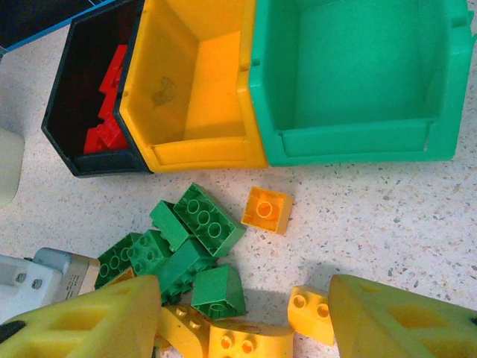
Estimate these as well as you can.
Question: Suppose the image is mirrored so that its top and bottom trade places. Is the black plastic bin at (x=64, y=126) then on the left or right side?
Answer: Left.

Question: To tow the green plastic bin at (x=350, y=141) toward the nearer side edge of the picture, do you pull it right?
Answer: Yes.

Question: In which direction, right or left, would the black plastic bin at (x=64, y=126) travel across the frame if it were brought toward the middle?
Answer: Right.

